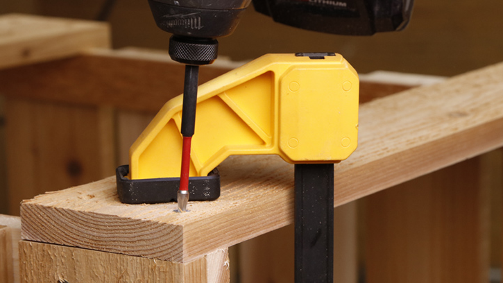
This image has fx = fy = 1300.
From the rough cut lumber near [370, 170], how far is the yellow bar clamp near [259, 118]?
10.2cm
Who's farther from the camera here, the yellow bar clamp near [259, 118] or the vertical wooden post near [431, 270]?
The vertical wooden post
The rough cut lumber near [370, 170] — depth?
79.6cm
